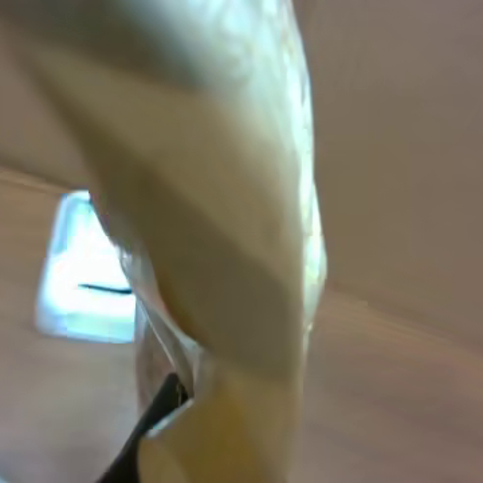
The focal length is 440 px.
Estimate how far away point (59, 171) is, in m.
0.49
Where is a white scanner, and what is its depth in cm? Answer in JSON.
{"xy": [86, 269], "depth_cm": 38.3}
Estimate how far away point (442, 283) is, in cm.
48.7
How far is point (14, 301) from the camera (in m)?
0.42
